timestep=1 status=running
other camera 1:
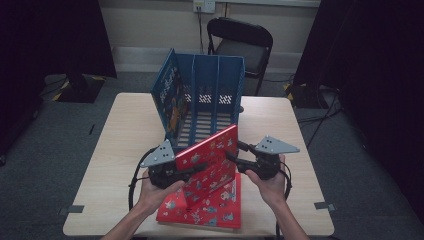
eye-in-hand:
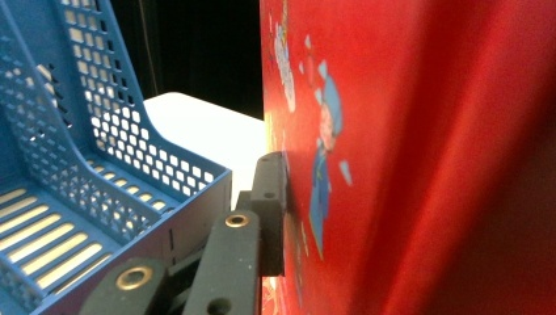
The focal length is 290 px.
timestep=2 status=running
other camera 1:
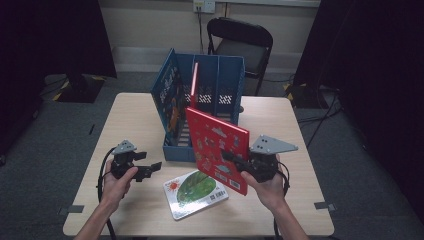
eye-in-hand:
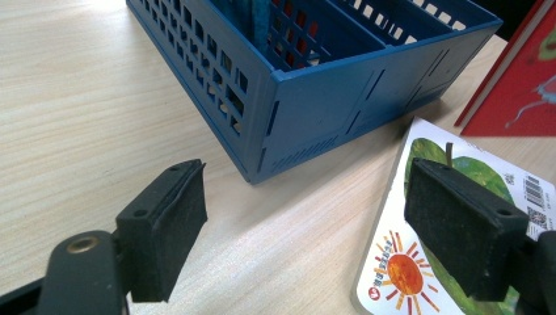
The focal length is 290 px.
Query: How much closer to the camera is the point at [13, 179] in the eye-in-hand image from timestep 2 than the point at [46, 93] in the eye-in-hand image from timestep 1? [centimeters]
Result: 7.2 cm
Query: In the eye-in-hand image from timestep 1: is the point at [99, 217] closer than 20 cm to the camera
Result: no
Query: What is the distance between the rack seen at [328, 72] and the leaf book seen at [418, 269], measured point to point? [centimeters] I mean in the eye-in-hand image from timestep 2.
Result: 13.0 cm
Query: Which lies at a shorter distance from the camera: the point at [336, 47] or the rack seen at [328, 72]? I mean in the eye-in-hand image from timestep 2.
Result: the rack seen at [328, 72]
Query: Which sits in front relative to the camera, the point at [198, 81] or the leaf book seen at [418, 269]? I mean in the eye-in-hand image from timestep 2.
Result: the leaf book seen at [418, 269]
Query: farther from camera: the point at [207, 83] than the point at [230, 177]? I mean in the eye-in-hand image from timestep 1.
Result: yes
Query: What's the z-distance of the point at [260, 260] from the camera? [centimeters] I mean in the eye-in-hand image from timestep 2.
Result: 16.7 cm
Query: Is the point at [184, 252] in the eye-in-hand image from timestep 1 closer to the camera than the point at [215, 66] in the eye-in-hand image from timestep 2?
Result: no
